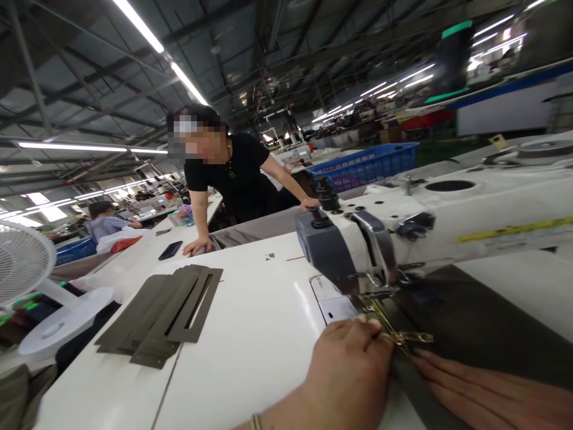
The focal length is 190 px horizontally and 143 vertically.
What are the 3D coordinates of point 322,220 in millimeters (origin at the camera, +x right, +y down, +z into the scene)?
(31, 7, 190)

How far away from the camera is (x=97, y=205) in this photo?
1568 millimetres

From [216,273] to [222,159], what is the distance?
1.858 ft

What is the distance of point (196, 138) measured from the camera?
2.041 ft

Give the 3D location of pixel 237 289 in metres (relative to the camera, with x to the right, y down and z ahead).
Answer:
(-0.128, 0.258, 0.466)

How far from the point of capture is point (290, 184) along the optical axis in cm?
87.0

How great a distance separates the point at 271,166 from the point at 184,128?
1.292 feet

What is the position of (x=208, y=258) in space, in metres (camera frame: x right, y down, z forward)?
(-0.253, 0.187, 0.567)

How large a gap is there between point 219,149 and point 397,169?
1.357 metres

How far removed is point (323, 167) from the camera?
1718 millimetres

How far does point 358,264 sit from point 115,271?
1075 millimetres

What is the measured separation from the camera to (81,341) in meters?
0.362

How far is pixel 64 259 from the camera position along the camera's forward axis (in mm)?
1756

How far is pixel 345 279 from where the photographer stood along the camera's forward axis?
208 mm

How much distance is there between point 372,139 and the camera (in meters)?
5.899

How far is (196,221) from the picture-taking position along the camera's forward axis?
80.6 centimetres
